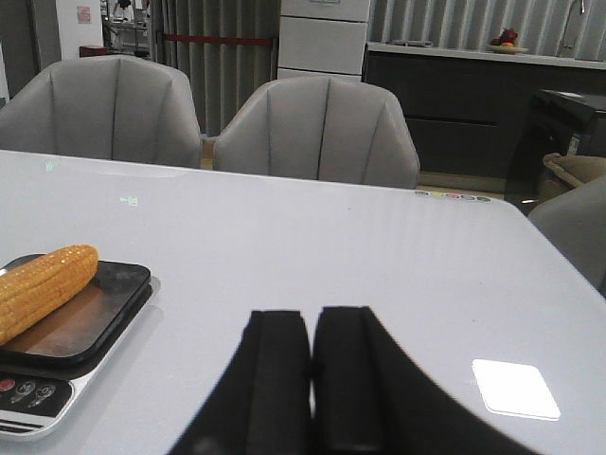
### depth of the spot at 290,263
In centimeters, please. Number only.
57.2

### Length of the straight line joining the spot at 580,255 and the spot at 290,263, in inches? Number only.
19.5

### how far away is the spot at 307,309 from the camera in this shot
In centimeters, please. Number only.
48.2

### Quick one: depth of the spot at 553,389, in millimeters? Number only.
397

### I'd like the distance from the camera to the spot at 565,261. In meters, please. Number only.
0.636

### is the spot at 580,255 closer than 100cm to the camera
Yes.

